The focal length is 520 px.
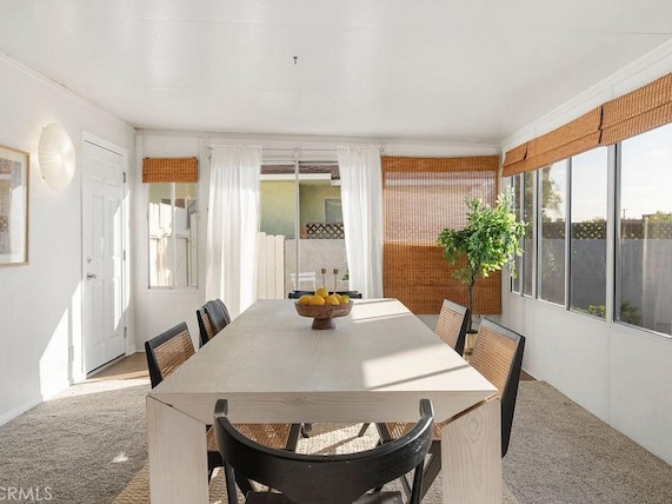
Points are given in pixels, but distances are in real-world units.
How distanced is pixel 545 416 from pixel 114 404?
3.19 meters

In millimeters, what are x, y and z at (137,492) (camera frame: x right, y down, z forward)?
(-972, 1175, 2491)

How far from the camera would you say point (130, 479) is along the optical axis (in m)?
2.63

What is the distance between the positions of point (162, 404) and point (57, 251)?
313 cm

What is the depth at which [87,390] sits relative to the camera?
4.21 metres

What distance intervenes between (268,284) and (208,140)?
5.78ft

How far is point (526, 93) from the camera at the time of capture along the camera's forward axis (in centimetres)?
416

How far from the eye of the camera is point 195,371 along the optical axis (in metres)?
1.70

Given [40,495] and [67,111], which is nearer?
[40,495]

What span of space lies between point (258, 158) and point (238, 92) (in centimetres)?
159

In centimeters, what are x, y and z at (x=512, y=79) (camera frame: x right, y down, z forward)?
(129, -126, 381)

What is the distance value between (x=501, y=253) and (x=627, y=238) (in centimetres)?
158

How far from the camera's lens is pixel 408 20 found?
2796 mm

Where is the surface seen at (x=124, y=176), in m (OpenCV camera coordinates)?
(-2.24, -0.80, 5.40)

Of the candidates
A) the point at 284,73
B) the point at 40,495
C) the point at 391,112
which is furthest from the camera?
the point at 391,112

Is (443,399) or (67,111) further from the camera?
(67,111)

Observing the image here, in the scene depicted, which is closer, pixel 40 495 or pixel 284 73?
pixel 40 495

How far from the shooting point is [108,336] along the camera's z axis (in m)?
5.09

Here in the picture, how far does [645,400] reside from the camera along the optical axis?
3.24m

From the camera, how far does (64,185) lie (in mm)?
3941

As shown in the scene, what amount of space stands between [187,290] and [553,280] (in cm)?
378

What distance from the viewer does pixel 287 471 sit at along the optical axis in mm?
1051

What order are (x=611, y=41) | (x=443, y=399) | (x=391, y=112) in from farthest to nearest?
(x=391, y=112)
(x=611, y=41)
(x=443, y=399)
